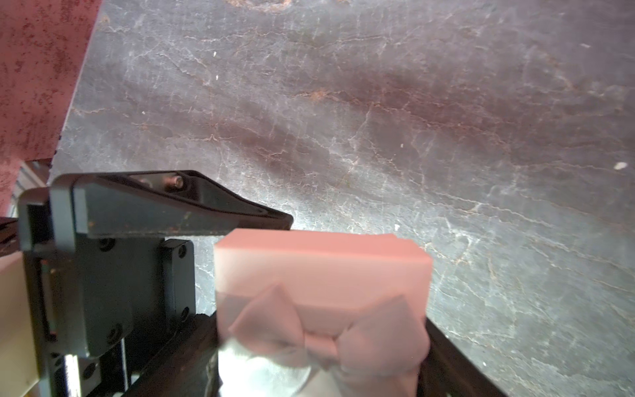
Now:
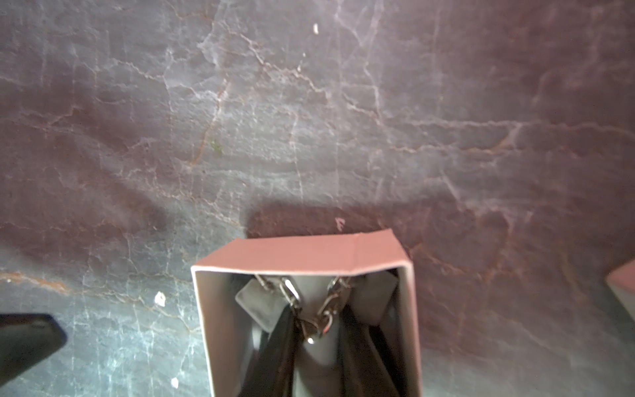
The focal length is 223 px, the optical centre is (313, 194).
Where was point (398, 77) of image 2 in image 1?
[433, 173]
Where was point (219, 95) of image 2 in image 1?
[353, 162]
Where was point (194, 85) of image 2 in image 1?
[342, 155]
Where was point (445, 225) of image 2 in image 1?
[442, 237]
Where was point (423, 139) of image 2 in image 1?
[439, 200]
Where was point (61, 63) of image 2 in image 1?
[281, 130]
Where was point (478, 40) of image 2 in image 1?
[469, 167]
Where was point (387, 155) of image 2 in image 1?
[423, 203]
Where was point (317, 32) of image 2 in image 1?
[402, 147]
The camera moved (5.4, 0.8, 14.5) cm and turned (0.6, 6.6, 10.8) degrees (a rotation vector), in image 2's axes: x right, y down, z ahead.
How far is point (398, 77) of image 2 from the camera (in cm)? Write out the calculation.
Match in image 1: (433, 173)
Lens distortion: small, but non-square pixels can throw off triangulation
Depth ≈ 9.2 cm
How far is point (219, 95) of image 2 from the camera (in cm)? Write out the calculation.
Match in image 1: (353, 162)
Lens distortion: small, but non-square pixels can throw off triangulation
Depth ≈ 10.6 cm
